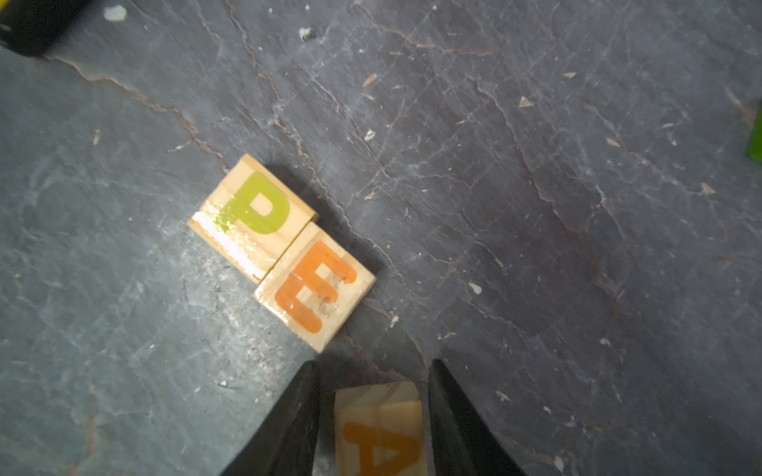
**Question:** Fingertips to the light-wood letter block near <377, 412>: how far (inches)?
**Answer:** Roughly 0.4 in.

